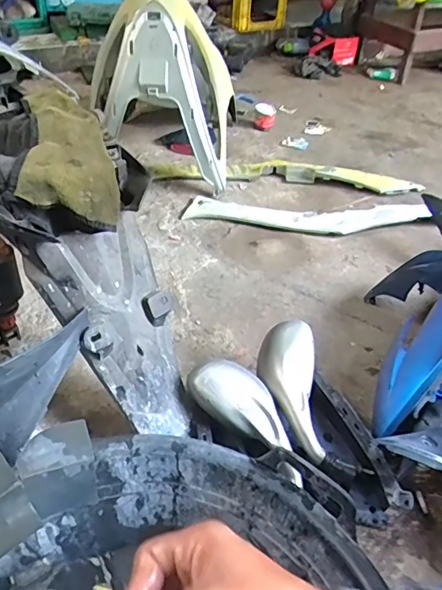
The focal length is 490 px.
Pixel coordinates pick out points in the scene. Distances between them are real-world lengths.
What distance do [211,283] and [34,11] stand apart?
167.2cm

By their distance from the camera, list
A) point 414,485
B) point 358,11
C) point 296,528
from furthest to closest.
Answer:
point 358,11
point 414,485
point 296,528

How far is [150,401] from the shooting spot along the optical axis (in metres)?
0.746

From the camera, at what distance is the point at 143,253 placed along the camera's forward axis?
72.7cm

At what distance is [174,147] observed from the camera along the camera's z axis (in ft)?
5.136

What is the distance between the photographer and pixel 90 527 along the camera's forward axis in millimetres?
553

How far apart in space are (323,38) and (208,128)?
1.189 metres

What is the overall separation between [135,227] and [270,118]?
3.744 ft

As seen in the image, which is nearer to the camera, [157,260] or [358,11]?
[157,260]

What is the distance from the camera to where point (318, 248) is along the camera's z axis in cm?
122.4

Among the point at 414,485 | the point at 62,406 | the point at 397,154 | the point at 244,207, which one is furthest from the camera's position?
the point at 397,154

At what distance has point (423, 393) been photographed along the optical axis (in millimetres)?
756

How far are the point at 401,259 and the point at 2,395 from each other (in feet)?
3.153

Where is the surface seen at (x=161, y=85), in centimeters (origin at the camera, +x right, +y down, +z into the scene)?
(-14.7, -52.1, 121.4)

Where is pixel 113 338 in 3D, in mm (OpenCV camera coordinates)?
(-153, 62, 696)

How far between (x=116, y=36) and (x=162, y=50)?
0.132m

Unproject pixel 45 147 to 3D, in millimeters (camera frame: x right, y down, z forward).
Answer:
(-217, -183, 606)

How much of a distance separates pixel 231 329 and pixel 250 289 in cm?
13.2

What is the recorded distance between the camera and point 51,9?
205.5cm

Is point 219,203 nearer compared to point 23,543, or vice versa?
point 23,543

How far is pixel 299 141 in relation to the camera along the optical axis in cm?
165.3

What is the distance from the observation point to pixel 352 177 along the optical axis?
1402 millimetres

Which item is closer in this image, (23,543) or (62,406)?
(23,543)
